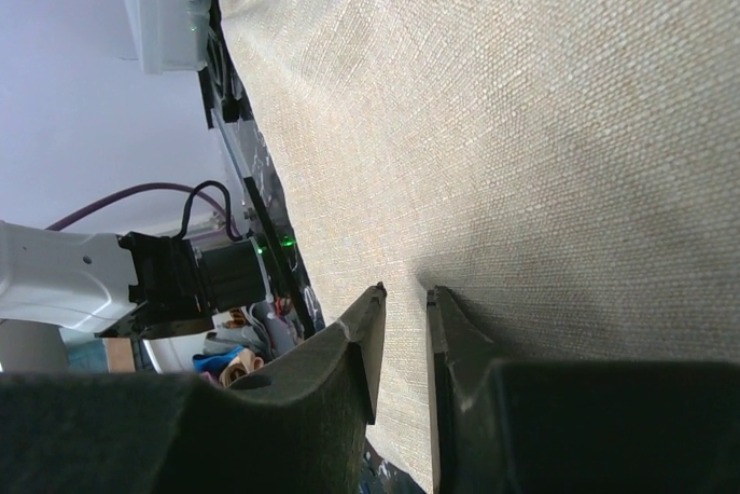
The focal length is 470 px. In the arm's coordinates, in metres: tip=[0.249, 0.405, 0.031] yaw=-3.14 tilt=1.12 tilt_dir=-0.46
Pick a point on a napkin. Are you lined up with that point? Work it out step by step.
Napkin: at (616, 138)
Spot straight below the gripper: (420, 289)
Offset right in the picture ≈ 0.064 m
Offset up in the picture ≈ 0.064 m
Picture right, in the arm's axes = (cos(yaw), sin(yaw)) = (cos(-3.14), sin(-3.14)) = (-1.000, -0.002)
Picture up, in the arm's axes = (-sin(yaw), cos(yaw)) = (0.002, -1.000)
Move = offset right × picture right + offset up × picture up = 0.064 × (-1.000, -0.002) + 0.064 × (0.002, -1.000) = (-0.064, -0.064) m
Target = tip + move = (0.249, 0.405) + (-0.064, -0.064) = (0.185, 0.341) m
Length of the move = √((-0.064)² + (-0.064)²) = 0.091 m
Lined up (within 0.02 m)? 0.091 ≥ 0.02, so no
